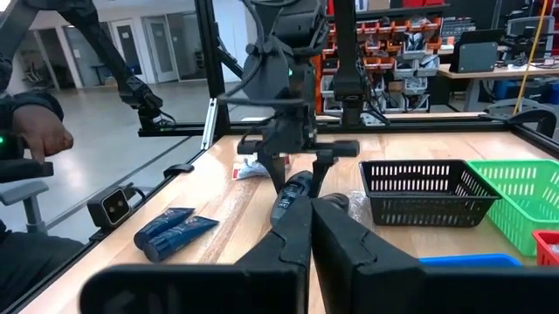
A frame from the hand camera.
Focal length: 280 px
The surface at x=200, y=198 and the surface at x=65, y=74: which of them is farther from the lens?
A. the surface at x=200, y=198 B. the surface at x=65, y=74

B

The surface at x=64, y=176 and the surface at x=198, y=159: which of them is farther from the lens?
A. the surface at x=198, y=159 B. the surface at x=64, y=176

B

What's the z-distance of the surface at x=434, y=222 from the camera?
A. 16.3 cm B. 24.4 cm C. 36.3 cm

C

What depth does the camera see the surface at x=541, y=165 at?
A. 39.7 cm B. 81.6 cm

A

Tell me how far into the scene the surface at x=199, y=222 sits, measured from the camera.
A. 149.4 cm B. 40.7 cm C. 78.0 cm D. 286.0 cm

B

what's the real distance the surface at x=199, y=222 to the surface at x=198, y=159
A. 44.9 cm B. 28.0 cm

B

what is distance between the surface at x=541, y=165 and the surface at x=65, y=74
A. 803.3 cm B. 382.0 cm C. 554.0 cm

C

